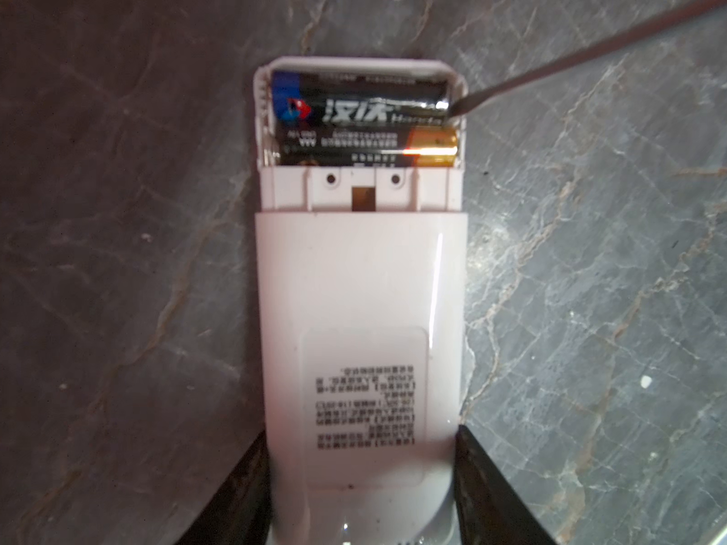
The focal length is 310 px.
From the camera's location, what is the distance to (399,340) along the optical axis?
77 millimetres

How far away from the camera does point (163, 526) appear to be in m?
0.10

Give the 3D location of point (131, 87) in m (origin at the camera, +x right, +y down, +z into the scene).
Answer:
(-0.059, -0.044, 0.077)

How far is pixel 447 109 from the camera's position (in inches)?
3.03

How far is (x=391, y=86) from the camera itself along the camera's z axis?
0.243 ft

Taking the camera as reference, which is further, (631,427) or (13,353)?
(631,427)

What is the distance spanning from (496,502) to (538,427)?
5.8 centimetres

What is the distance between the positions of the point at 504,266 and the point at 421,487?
66mm

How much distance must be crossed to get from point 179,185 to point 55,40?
0.04 meters

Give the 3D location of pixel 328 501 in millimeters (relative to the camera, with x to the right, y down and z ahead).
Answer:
(-9, 57, 81)

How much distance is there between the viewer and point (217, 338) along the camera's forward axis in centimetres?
9.0

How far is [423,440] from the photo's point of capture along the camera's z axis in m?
0.08

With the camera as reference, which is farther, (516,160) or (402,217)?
(516,160)

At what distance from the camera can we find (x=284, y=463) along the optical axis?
3.16 inches

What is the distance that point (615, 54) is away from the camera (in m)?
0.09

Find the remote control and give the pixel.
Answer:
[361,283]

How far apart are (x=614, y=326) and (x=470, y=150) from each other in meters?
0.08

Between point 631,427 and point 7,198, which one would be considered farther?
point 631,427
